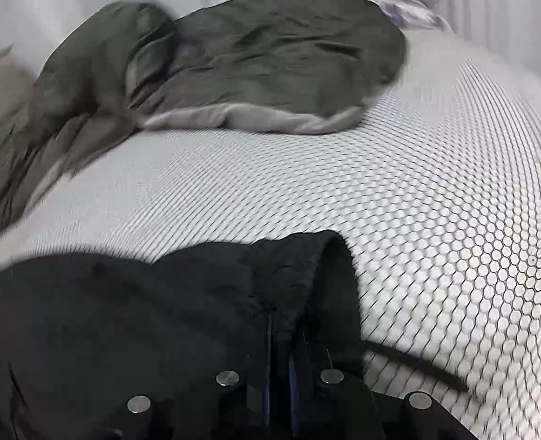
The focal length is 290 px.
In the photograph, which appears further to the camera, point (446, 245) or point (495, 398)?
point (446, 245)

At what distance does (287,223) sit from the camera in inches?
9.86

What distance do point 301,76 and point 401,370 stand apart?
1.317ft

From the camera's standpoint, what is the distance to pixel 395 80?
412 millimetres

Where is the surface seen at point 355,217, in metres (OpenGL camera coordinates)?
(0.071, 0.003, -0.232)

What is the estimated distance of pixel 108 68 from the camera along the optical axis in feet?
1.675

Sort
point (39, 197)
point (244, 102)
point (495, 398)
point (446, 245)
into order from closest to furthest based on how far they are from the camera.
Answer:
point (495, 398), point (446, 245), point (244, 102), point (39, 197)

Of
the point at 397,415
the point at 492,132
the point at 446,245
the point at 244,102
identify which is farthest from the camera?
the point at 244,102

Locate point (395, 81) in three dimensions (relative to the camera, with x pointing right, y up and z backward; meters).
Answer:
(0.207, 0.240, -0.409)

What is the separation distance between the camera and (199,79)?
1.678 ft

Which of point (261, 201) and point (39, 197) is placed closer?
point (261, 201)

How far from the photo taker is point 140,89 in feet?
1.759

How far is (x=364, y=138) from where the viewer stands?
313mm

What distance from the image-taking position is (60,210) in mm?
433

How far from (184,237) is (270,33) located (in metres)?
0.566

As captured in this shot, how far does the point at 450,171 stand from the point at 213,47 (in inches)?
23.93

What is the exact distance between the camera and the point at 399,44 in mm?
518

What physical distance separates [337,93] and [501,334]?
13.33 inches

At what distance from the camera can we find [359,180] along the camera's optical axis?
0.264m

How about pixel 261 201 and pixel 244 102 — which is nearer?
pixel 261 201

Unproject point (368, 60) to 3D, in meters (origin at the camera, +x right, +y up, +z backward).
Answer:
(0.158, 0.268, -0.399)

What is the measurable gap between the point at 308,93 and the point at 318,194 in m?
0.178

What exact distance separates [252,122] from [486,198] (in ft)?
1.004
